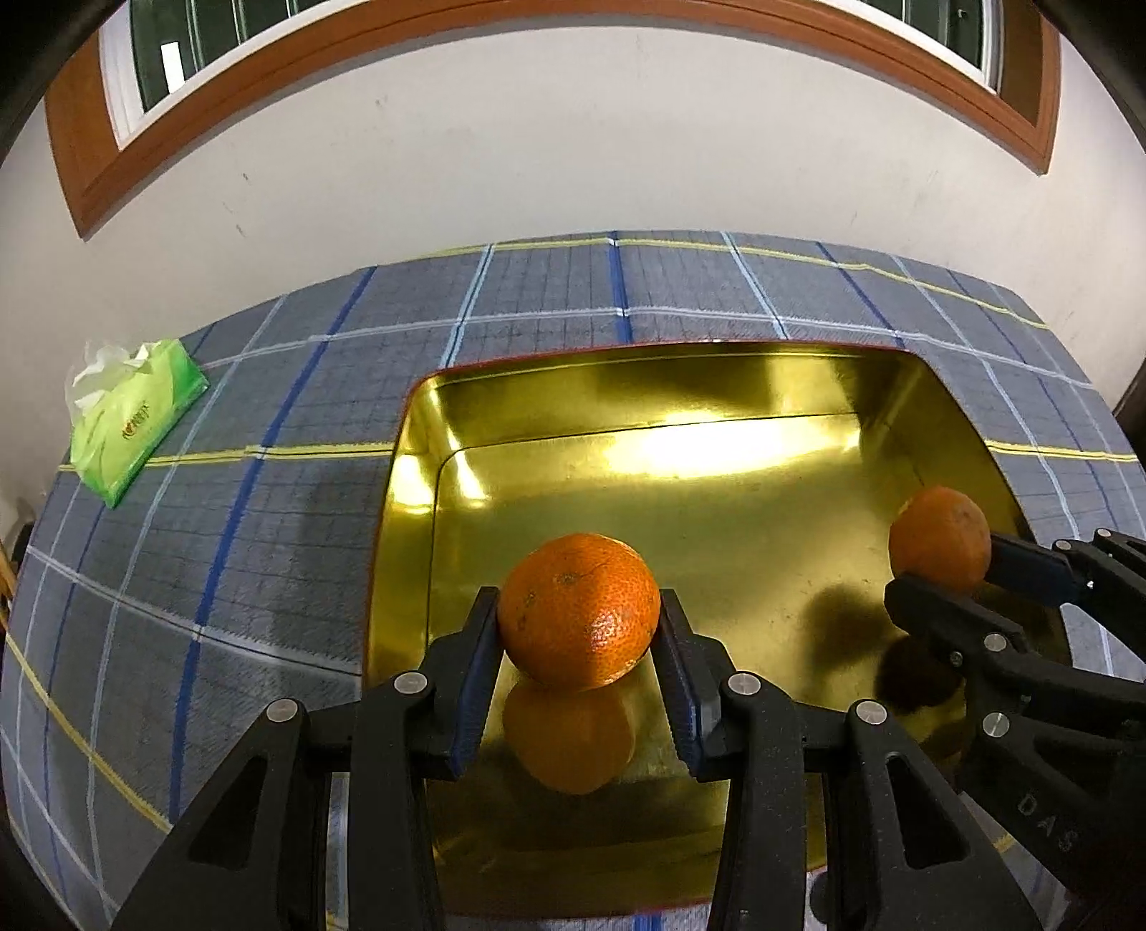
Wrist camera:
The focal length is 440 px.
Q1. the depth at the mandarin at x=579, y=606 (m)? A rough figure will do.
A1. 0.10 meters.

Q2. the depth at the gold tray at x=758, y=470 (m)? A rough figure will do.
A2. 0.19 meters.

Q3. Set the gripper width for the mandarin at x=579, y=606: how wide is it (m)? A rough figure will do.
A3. 0.04 meters.

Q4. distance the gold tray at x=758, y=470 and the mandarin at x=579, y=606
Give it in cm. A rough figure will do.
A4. 13 centimeters.

